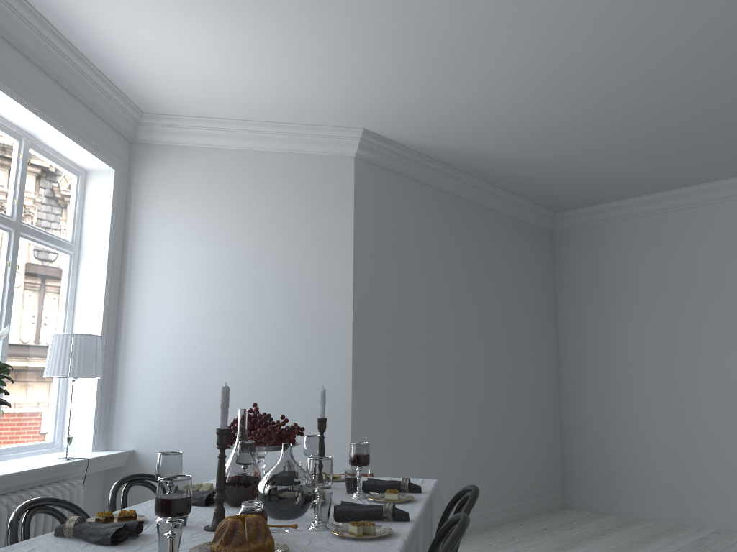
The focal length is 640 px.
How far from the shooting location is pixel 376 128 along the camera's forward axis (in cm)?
514

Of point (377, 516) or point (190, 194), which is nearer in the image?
point (377, 516)

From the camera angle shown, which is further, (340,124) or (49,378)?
(340,124)

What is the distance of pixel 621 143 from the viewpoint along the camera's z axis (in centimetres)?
541

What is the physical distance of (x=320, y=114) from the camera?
489 centimetres

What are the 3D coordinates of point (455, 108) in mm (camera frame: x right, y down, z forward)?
(654, -1252, 4775)

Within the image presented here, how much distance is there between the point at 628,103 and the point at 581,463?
4120 mm

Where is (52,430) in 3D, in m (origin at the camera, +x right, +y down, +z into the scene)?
(-2.16, 1.06, 4.37)

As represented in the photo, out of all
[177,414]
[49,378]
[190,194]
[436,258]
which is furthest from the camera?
[436,258]

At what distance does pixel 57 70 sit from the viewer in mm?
3938

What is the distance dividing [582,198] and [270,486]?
18.9ft

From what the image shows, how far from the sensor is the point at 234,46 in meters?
3.93

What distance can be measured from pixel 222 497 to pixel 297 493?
0.80 feet

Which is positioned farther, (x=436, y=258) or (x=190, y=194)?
(x=436, y=258)

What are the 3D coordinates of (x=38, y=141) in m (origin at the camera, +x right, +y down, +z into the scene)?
(-2.17, -0.88, 4.20)

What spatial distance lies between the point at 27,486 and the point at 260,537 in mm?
2487

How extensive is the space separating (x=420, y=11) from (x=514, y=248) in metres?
3.84

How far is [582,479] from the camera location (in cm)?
701

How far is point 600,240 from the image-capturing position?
7244 mm

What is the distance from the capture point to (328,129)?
5100mm

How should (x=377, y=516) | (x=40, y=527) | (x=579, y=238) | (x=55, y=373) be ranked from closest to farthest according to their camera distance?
(x=377, y=516) < (x=40, y=527) < (x=55, y=373) < (x=579, y=238)

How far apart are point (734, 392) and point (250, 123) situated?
5124 millimetres

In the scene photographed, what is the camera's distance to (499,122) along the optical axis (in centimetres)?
501
